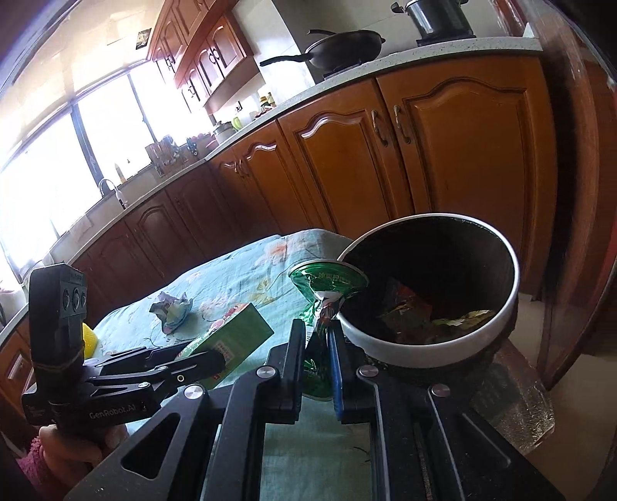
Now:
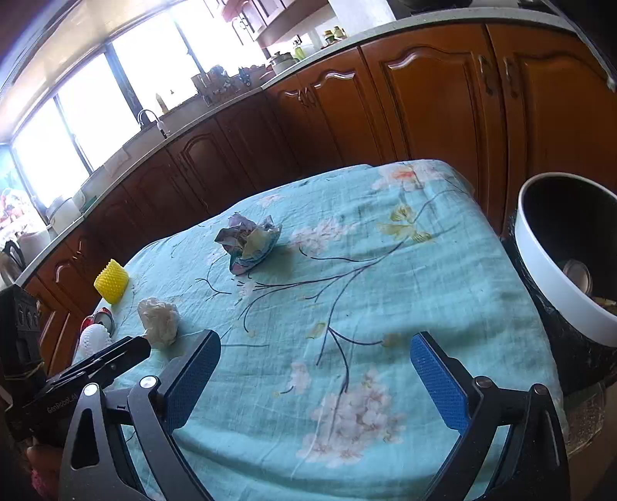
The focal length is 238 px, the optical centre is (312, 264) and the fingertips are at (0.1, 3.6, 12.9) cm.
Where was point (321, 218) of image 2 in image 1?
[219, 291]
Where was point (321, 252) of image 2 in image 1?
[212, 316]
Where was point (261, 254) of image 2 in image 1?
[179, 319]
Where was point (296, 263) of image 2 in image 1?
[198, 325]
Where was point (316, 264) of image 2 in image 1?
[207, 325]
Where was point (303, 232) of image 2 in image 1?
[206, 302]
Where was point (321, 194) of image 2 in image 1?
[224, 271]
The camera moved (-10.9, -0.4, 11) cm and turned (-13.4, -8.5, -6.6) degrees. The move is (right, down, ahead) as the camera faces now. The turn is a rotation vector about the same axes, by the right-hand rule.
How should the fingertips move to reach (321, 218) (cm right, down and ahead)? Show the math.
Same point in image 1: (219, 291)
Lens distortion: too large to triangulate
Estimated depth ≈ 28.2 cm
Right of the camera = (x − centre x) × depth / focal length = (321 − 312) × 28.2 / 238 = 1.1 cm
Down from the camera = (y − centre y) × depth / focal length = (218 − 264) × 28.2 / 238 = -5.5 cm
From the fingertips = (right, down, depth) − fingertips = (1.1, -5.5, 28.2) − (0.1, 3.6, 12.9) = (1.0, -9.1, 15.3) cm
If I closed now, would that point be between the fingertips? no
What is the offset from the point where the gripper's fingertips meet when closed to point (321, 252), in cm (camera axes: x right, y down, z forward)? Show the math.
Same point in image 1: (212, 316)
Lens distortion: too large to triangulate
Estimated depth ≈ 23.4 cm
Right of the camera = (x − centre x) × depth / focal length = (321 − 312) × 23.4 / 238 = 0.9 cm
Down from the camera = (y − centre y) × depth / focal length = (252 − 264) × 23.4 / 238 = -1.2 cm
From the fingertips = (right, down, depth) − fingertips = (0.9, -1.2, 23.4) − (0.1, 3.6, 12.9) = (0.8, -4.8, 10.5) cm
If I closed now, would that point be between the fingertips? no
